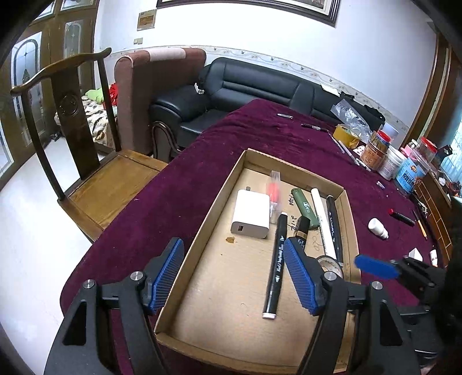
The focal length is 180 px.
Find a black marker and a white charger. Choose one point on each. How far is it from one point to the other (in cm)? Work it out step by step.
Black marker: at (275, 280), depth ≈ 18.0 cm
White charger: at (251, 218), depth ≈ 21.8 cm
Difference in the image plane ≈ 7.2 cm
Depth difference = 21.8 − 18.0 = 3.8 cm
Total distance = √(difference in the image plane² + depth difference²) = √(7.2² + 3.8²) = 8.1 cm
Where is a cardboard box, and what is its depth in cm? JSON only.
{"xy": [210, 319], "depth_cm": 15.0}
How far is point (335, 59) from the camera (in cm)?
106.8
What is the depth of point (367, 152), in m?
0.459
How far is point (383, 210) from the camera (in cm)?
33.8
